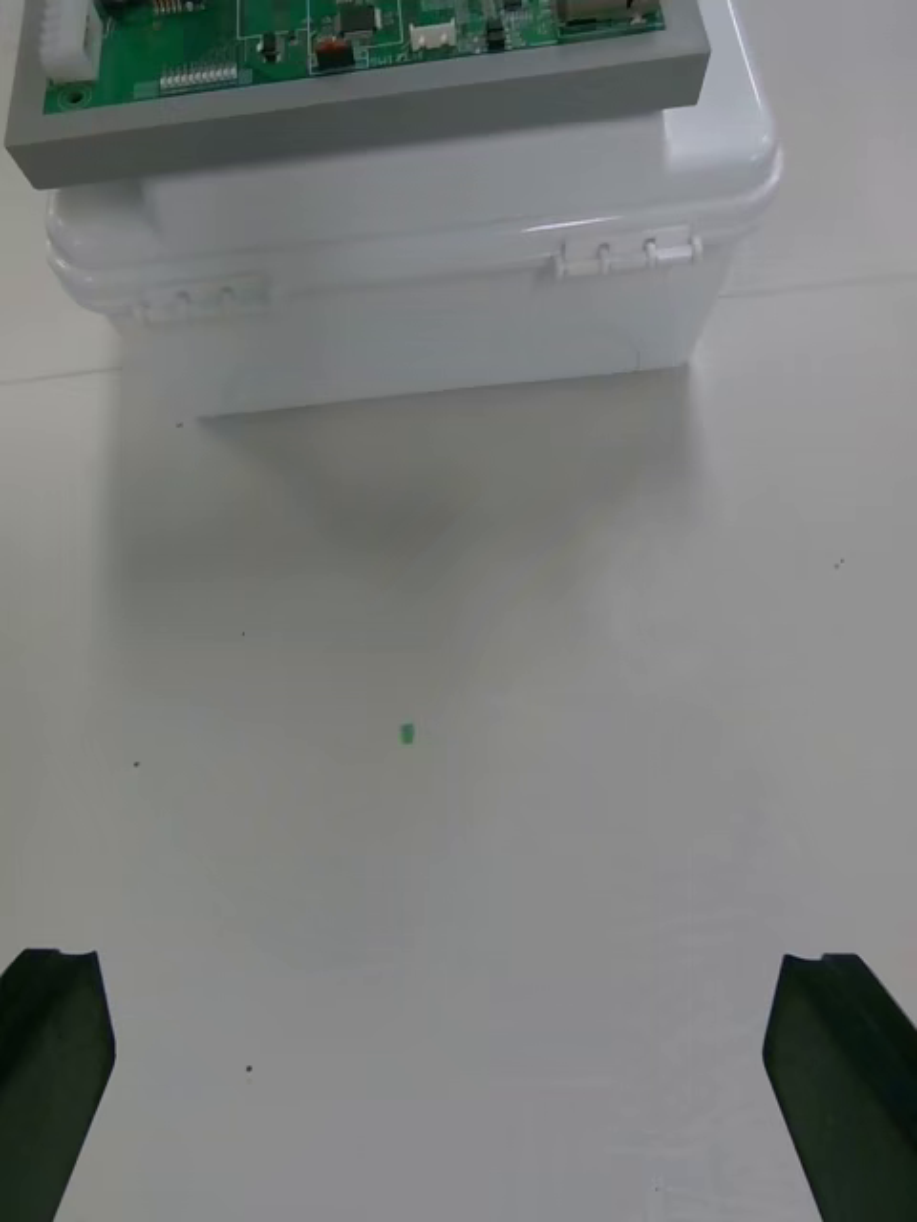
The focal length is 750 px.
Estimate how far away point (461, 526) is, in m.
0.328
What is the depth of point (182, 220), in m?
0.237
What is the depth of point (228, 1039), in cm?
26.9
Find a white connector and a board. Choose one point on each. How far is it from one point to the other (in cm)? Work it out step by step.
White connector: at (71, 41), depth ≈ 20.2 cm
Board: at (148, 48), depth ≈ 21.1 cm
Gap in the image plane ≈ 1.8 cm
Depth gap = 21.1 − 20.2 = 0.9 cm
Total distance = √(gap in the image plane² + depth gap²) = √(1.8² + 0.9²) = 2.0 cm
